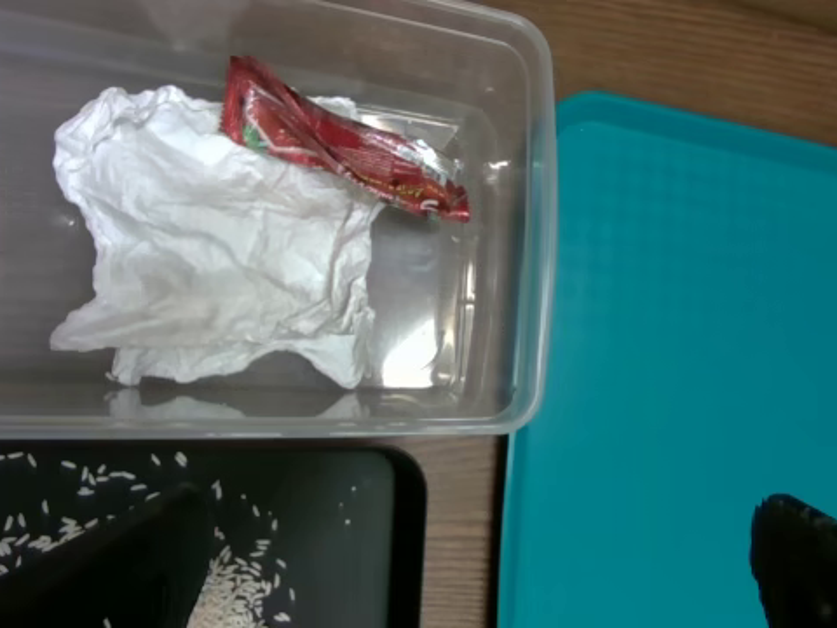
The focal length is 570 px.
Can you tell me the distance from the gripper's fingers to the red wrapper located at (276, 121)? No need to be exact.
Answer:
25 centimetres
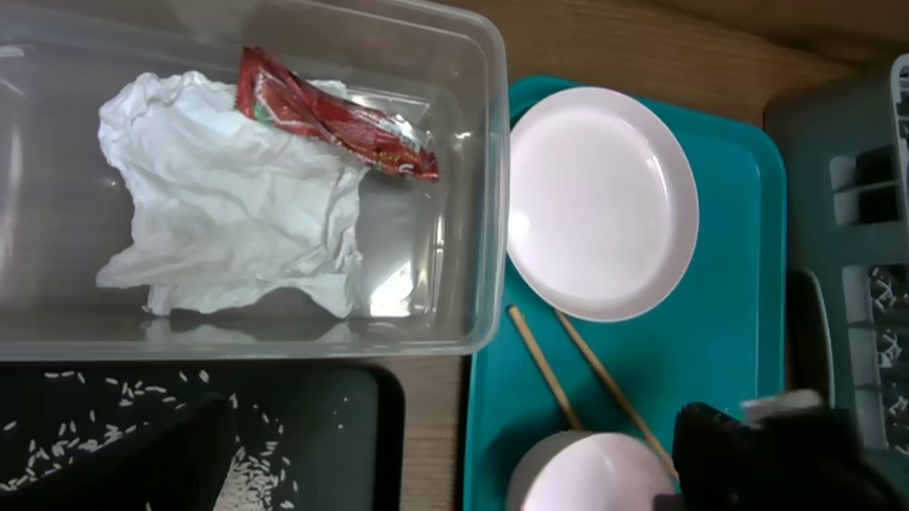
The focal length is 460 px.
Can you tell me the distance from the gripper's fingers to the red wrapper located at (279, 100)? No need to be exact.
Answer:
25 centimetres
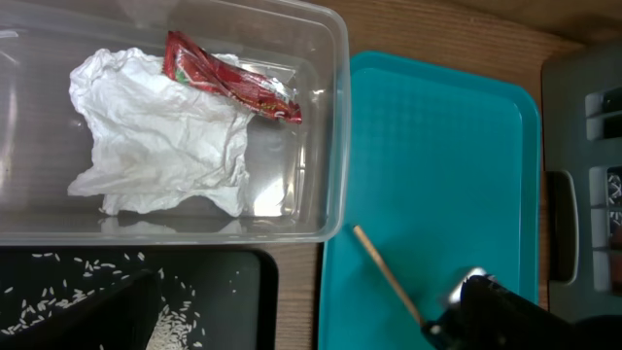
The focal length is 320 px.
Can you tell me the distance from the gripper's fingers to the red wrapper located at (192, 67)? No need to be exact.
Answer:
25 centimetres
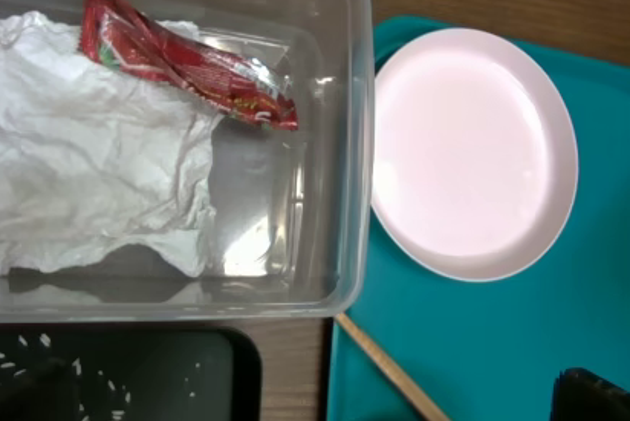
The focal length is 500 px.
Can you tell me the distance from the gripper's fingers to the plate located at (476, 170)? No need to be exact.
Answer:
32 centimetres
